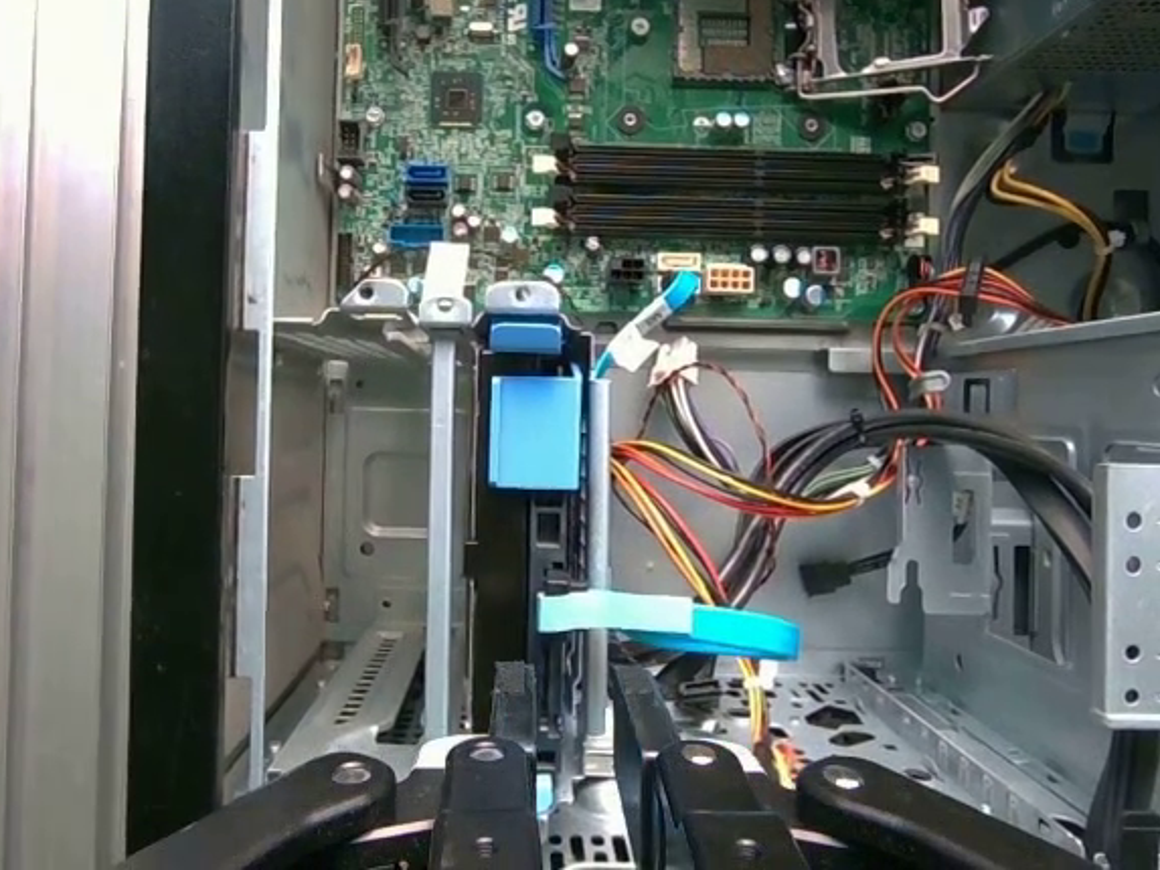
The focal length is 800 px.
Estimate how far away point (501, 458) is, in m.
0.186
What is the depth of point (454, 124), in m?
0.330
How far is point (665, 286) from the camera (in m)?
0.322
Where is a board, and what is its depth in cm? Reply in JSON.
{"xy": [454, 96], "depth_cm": 32.9}
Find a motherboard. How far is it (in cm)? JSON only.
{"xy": [575, 102], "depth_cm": 33.1}
